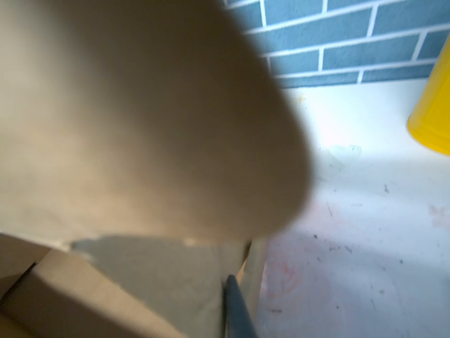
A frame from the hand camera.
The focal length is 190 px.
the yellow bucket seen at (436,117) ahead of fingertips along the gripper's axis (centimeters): 13.1
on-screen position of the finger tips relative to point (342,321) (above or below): above
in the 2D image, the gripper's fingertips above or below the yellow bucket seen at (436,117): below
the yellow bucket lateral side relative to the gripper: right
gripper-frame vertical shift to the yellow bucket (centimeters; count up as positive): 5.2
